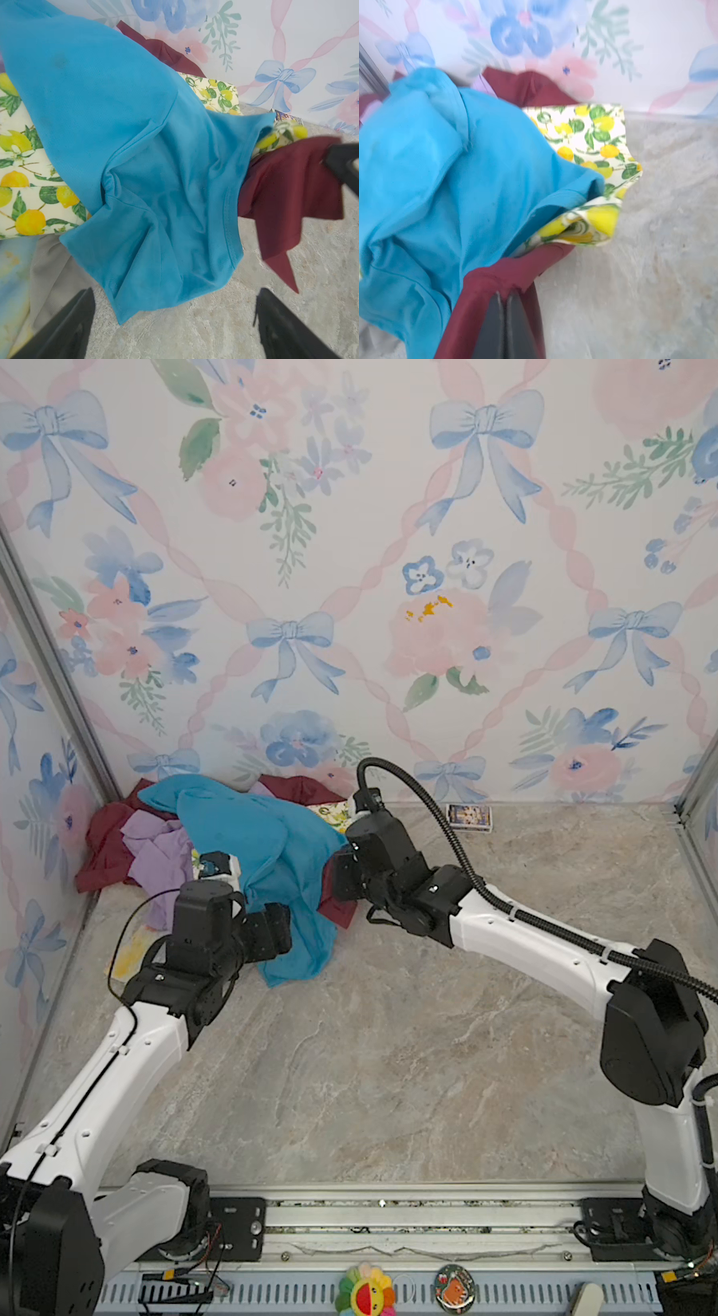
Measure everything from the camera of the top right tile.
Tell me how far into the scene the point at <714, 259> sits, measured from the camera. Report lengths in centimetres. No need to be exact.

The point at <714, 259> sits about 29 cm away.

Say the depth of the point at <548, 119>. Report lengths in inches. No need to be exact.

It's roughly 13 in from the lens.

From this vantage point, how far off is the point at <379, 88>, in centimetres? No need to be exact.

The point at <379, 88> sits about 50 cm away.

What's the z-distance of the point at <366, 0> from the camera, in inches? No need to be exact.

Around 14 in.

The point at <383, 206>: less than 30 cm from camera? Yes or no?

Yes.

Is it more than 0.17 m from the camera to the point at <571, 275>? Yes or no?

Yes.

